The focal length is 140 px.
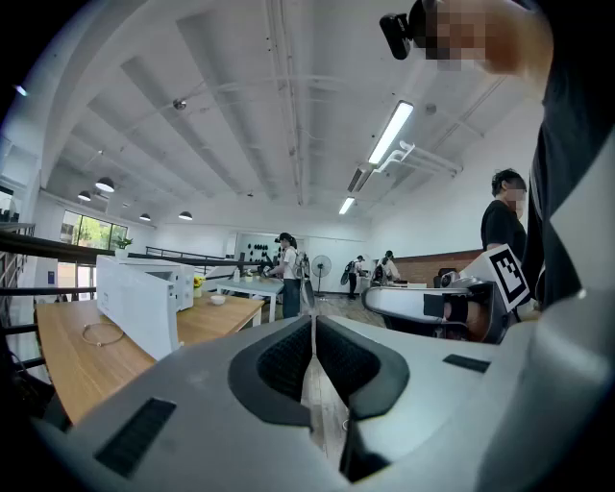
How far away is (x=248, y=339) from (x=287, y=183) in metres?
4.719

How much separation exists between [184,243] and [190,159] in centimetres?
363.0

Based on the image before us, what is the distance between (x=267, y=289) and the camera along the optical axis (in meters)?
1.634

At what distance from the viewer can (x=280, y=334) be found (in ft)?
0.251

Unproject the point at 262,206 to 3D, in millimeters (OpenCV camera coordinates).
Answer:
(-1880, -1535, 5442)

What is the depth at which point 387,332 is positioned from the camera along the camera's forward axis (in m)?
0.073

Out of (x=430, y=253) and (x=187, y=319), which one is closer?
(x=187, y=319)

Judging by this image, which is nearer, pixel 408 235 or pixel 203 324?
pixel 203 324

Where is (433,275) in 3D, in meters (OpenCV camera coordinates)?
(2.451, 0.603, 2.351)

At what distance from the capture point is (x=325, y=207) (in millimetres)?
5490

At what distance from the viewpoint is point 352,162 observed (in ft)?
9.676

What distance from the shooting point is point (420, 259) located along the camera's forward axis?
277.9 cm

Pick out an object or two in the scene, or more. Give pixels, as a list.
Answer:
- microwave (170, 277)

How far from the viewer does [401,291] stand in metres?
0.111

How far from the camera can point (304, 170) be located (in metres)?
3.357

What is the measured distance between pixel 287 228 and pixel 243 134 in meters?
3.450

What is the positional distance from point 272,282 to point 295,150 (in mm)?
2528

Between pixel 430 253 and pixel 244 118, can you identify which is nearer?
pixel 244 118
